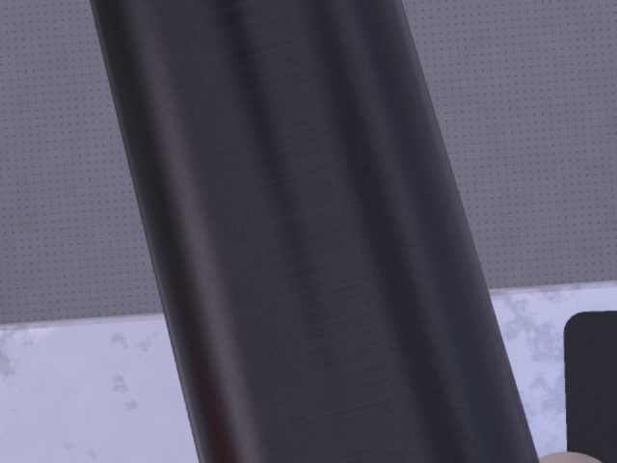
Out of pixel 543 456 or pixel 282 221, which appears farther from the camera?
pixel 543 456

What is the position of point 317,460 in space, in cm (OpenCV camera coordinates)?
(0.1, 3.7, 23.6)

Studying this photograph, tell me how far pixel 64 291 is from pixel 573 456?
885 mm

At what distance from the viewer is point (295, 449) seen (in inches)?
9.38

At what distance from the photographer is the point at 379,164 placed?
252 millimetres

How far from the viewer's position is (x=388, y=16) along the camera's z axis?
0.269m

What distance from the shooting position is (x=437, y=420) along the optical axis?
9.41 inches

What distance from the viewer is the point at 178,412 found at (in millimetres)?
685

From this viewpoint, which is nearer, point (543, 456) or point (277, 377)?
point (277, 377)

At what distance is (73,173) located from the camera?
147.1 cm

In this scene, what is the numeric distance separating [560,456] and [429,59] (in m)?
0.848

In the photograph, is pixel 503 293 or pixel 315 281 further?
pixel 503 293

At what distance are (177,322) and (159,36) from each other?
5.2cm

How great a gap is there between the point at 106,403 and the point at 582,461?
0.223m

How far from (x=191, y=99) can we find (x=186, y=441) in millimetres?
447

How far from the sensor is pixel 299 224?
0.246 metres

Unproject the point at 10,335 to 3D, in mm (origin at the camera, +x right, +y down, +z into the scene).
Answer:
(-141, 49, 685)

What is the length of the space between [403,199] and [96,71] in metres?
1.252

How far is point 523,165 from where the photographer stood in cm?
147.1

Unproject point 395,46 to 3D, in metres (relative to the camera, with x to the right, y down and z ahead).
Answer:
(0.016, -0.034, 0.267)

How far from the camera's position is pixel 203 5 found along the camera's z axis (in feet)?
0.843
